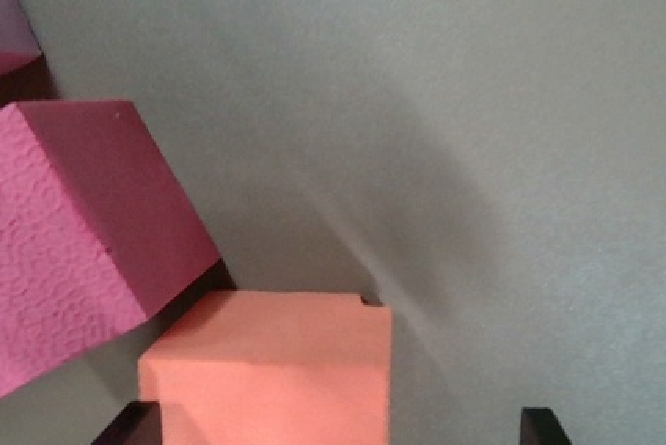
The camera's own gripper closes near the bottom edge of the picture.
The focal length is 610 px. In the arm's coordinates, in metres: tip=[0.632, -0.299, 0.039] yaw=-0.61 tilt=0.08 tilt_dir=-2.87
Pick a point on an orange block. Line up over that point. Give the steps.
Orange block: pixel (269, 382)
Where the gripper would land: (342, 438)
Error right in the image ~ -0.015 m
Error up in the image ~ 0.022 m
Image right, in the arm's axes = (cos(yaw), sin(yaw)) = (cos(-0.61), sin(-0.61)) = (0.820, -0.573)
Image up, in the arm's axes = (-sin(yaw), cos(yaw)) = (0.573, 0.820)
Move = error right * image right + error up * image up = -0.015 * (0.820, -0.573) + 0.022 * (0.573, 0.820) = (0.000, 0.027) m
Target = tip + move = (0.632, -0.299) + (0.000, 0.027) = (0.632, -0.272) m
Distance to move = sqrt(0.000**2 + 0.027**2) = 0.027 m
Lined up before the move (within 0.02 m)? 0.027 >= 0.02, so no
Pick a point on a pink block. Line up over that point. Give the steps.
Pink block: pixel (46, 231)
Where the gripper would land: (342, 438)
Error right in the image ~ -0.068 m
Error up in the image ~ 0.060 m
Image right, in the arm's axes = (cos(yaw), sin(yaw)) = (cos(-0.61), sin(-0.61)) = (0.820, -0.573)
Image up, in the arm's axes = (-sin(yaw), cos(yaw)) = (0.573, 0.820)
Move = error right * image right + error up * image up = -0.068 * (0.820, -0.573) + 0.060 * (0.573, 0.820) = (-0.021, 0.088) m
Target = tip + move = (0.632, -0.299) + (-0.021, 0.088) = (0.611, -0.211) m
Distance to move = sqrt((-0.021)**2 + 0.088**2) = 0.090 m
Lined up before the move (within 0.02 m)? 0.090 >= 0.02, so no
